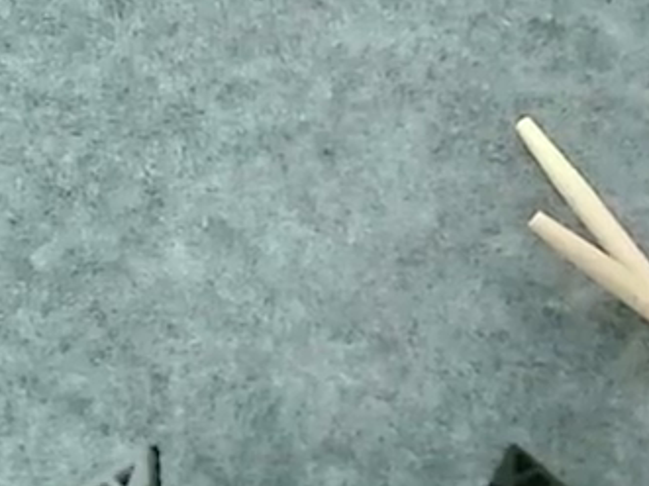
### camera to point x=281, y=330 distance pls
Close to 6 in.

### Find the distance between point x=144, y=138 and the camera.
Looks like 7 in.

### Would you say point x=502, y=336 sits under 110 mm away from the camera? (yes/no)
No.

